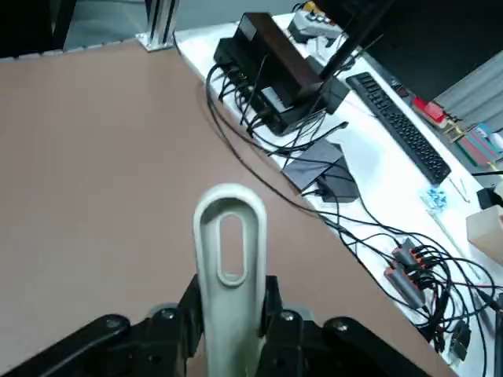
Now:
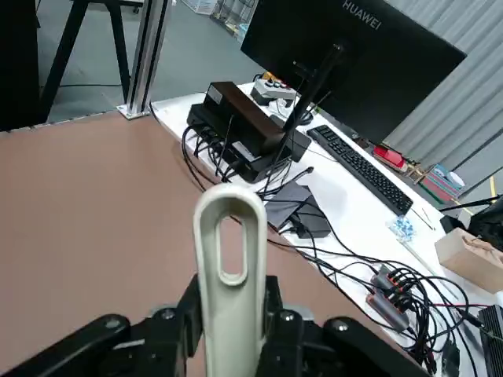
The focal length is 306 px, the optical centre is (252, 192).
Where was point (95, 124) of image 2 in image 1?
[111, 55]
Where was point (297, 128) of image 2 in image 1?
[335, 74]
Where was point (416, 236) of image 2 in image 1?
[448, 208]
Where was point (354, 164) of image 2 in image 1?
[393, 122]
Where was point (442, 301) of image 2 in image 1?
[464, 281]
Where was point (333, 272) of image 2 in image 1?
[354, 242]
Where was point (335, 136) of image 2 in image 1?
[377, 86]
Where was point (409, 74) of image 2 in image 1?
[488, 18]
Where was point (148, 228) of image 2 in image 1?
[164, 180]
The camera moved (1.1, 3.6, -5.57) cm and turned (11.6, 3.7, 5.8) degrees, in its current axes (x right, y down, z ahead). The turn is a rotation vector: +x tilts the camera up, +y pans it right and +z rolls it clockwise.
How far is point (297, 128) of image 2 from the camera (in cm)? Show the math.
Same point in image 1: (335, 74)
Lens distortion: small
With the camera's turn undone = (335, 74) rotated by (-11.6, -3.7, -5.8) degrees = (302, 136)
Parallax in y = 136 - 128 = 8 px, too small to triangulate
Estimated depth ≈ 111.3 cm
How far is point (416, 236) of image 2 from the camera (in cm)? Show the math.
Same point in image 1: (448, 208)
Lens distortion: small
With the camera's turn undone = (448, 208) rotated by (-11.6, -3.7, -5.8) degrees = (429, 251)
Parallax in y = 251 - 236 = 15 px
Pixels from centre = 251 - 192 = 59 px
Depth = (focal length · move down - pixels from centre · move ahead) / parallax = (306 · 3.6 - 59 · (-5.57)) / 15 = (1101.6 - (-328.63)) / 15 = 1430.23 / 15 = 95.3 cm
